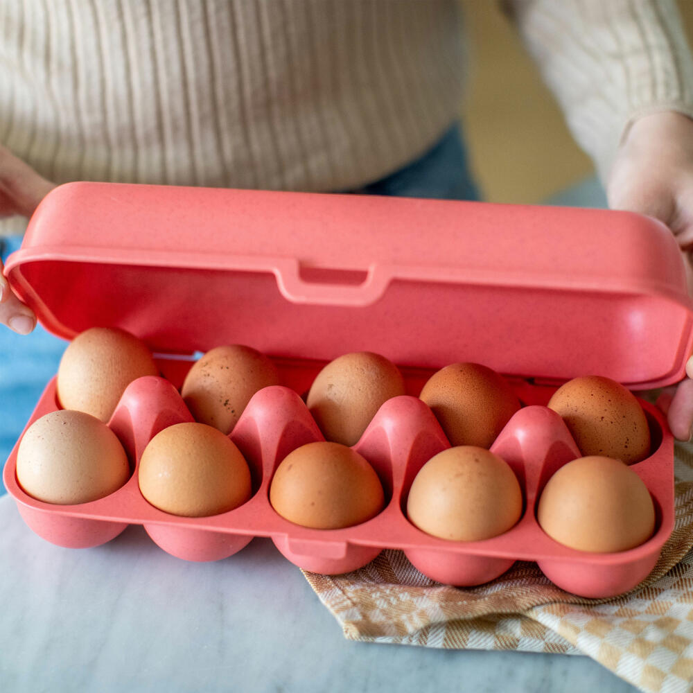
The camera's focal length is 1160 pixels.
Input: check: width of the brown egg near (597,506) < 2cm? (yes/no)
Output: No.
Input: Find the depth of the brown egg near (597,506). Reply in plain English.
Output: From where the picture was taken, the brown egg near (597,506) is about 17.3in away.
